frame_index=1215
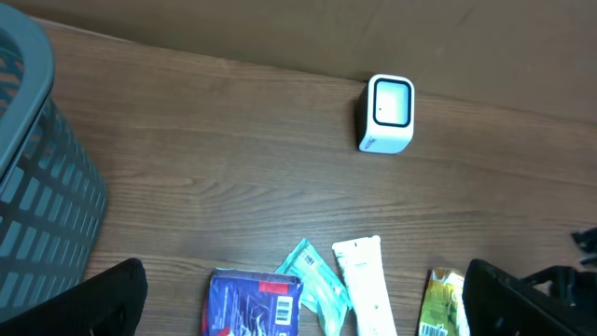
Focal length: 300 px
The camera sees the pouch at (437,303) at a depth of 469 mm.
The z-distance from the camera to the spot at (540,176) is 642 mm.
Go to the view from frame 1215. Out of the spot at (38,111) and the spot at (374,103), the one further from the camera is the spot at (374,103).
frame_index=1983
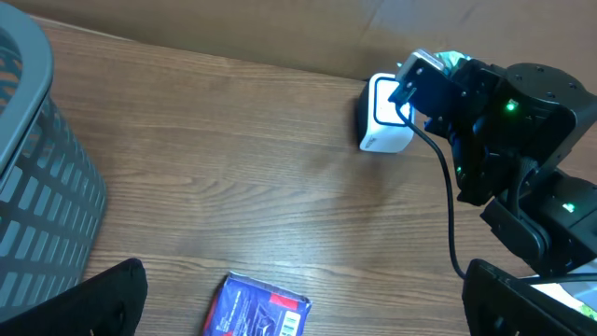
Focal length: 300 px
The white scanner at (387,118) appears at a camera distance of 527 mm.
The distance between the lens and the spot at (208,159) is 506 mm.
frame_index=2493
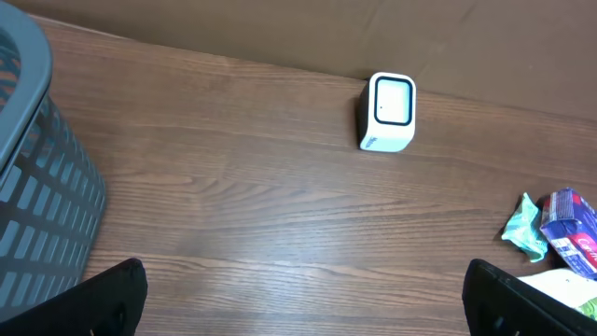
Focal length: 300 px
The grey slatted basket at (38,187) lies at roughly 262 mm from the camera.
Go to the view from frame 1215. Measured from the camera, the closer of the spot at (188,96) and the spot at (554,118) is the spot at (188,96).
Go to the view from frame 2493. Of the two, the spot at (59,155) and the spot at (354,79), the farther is the spot at (354,79).
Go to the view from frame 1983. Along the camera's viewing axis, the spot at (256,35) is 549 mm out.
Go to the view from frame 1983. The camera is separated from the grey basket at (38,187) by 262 mm.
